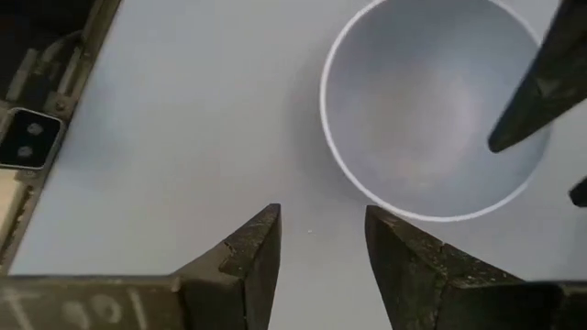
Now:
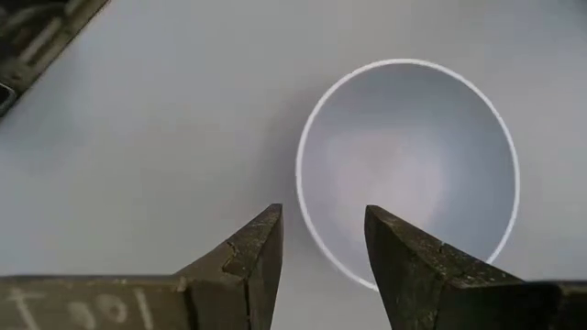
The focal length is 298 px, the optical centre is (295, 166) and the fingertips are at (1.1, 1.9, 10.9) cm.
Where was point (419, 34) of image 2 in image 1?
out of view
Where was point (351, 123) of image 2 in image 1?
[367, 71]
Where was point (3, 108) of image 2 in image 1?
[59, 137]
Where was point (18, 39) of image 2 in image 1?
[53, 75]
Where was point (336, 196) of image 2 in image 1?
[370, 150]
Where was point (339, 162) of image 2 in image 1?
[365, 116]
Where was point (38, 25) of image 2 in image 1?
[64, 57]
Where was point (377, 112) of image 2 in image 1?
[391, 53]
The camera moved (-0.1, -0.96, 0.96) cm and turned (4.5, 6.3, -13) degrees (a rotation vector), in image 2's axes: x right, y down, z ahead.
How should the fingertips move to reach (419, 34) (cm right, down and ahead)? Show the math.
Same point in image 1: out of view, so can't triangulate
Depth by eye ≈ 28.7 cm
Right of the camera ≈ 12.1 cm
Down from the camera ≈ -12.8 cm
Offset = (right, down, depth) - fingertips = (12.1, -12.8, 28.7) - (1.1, 1.9, 10.9) = (11.0, -14.7, 17.8) cm
Would closing now pinch that exact spot? no
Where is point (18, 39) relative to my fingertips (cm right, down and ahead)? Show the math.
Same point in image 1: (53, 75)
Lens distortion: small
Corrected for the turn = (53, 75) rotated by (-4.5, -6.3, 13) degrees = (29, 33)
Disparity in x = 29 - 18 = 11 px
Pixels from centre = 29 - 295 = -266 px
Depth = (focal length · move right - pixels from centre · move ahead) / disparity = (298 · (-0.1) - (-266) · 0.96) / 11 = (-29.8 - (-255.36)) / 11 = 225.56 / 11 = 20.5 cm
Right of the camera ≈ -19.3 cm
Down from the camera ≈ -8.8 cm
Offset = (right, down, depth) - fingertips = (-19.3, -8.8, 20.5) - (1.1, 1.9, 10.9) = (-20.4, -10.7, 9.6) cm
Would closing now pinch that exact spot? no
